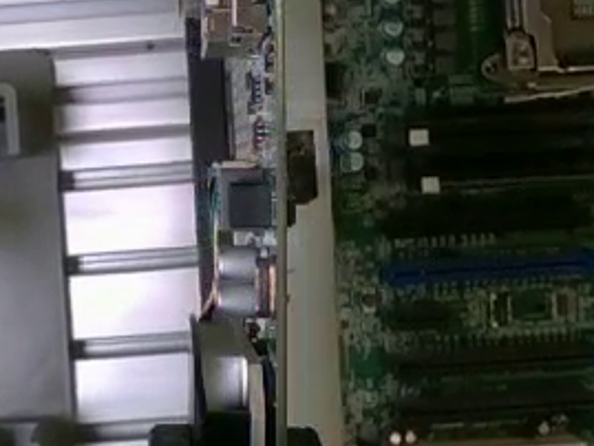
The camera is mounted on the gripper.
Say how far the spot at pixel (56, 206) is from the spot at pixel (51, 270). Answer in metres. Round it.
0.03 m
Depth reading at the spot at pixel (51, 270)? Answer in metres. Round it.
0.39 m
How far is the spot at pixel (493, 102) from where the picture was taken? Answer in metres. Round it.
0.40 m
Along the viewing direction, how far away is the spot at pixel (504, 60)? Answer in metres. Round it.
0.39 m
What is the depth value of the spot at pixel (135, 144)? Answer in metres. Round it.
0.40 m
